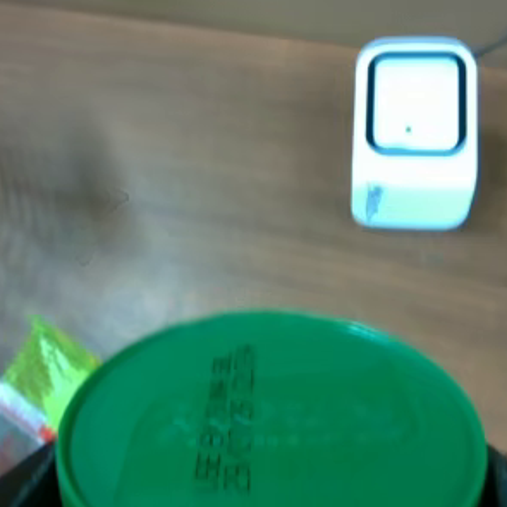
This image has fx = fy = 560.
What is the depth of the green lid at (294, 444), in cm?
7.9
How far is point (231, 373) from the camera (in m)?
0.09
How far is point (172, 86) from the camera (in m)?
0.56
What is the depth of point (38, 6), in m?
0.64
